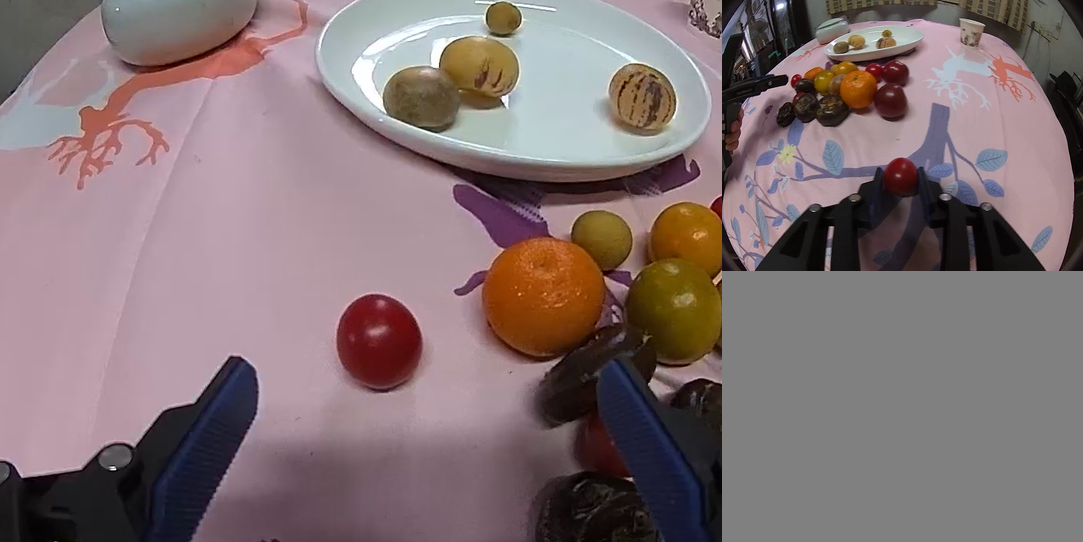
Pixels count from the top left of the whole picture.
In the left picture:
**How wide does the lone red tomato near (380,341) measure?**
~3.2 centimetres.

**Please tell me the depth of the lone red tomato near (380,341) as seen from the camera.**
~15.3 centimetres.

